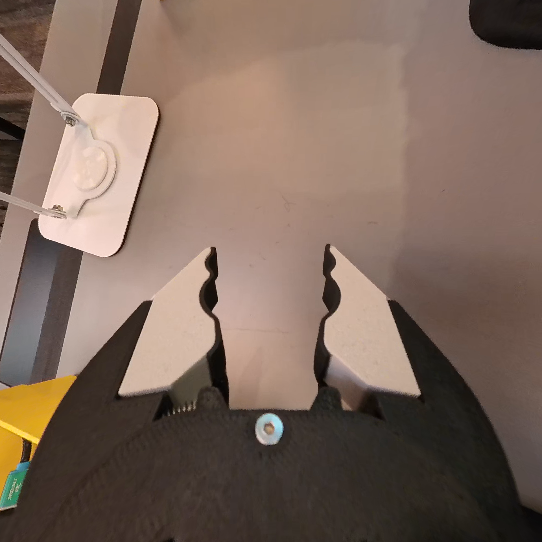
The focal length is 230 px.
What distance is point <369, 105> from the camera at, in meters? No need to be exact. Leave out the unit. 0.24
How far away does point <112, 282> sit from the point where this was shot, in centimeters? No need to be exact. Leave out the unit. 31
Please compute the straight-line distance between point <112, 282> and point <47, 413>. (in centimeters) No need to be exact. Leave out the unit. 15
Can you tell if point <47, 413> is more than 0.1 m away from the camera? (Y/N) Y
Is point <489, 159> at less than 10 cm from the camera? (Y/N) N
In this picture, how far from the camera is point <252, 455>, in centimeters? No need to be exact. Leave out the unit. 5
